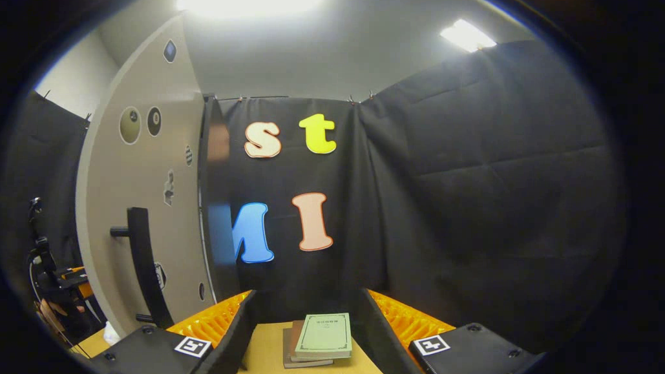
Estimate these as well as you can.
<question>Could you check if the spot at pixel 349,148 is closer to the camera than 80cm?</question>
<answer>no</answer>
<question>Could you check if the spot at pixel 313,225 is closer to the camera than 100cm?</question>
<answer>yes</answer>
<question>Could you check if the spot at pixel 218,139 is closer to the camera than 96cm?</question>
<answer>yes</answer>
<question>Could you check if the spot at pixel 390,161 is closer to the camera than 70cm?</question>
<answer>no</answer>
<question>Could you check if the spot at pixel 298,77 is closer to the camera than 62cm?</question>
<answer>no</answer>
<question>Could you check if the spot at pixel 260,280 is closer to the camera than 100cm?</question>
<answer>yes</answer>
